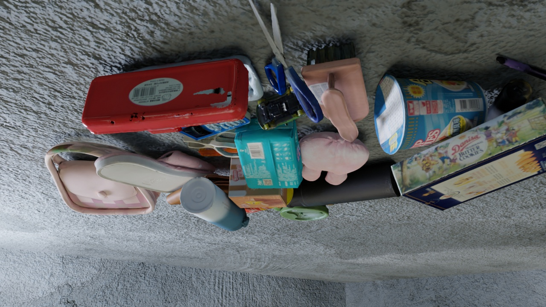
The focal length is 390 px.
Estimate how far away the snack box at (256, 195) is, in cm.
72.7
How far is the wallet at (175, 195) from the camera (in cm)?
79.2
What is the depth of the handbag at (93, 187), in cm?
77.7
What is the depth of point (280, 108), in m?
0.509
